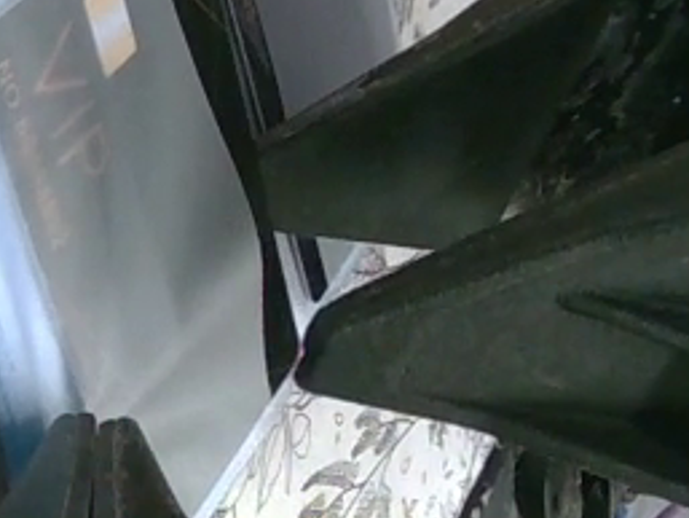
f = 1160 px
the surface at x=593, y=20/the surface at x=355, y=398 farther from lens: The surface at x=593, y=20
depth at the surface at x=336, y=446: 24.5cm
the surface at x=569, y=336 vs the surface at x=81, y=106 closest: The surface at x=81, y=106
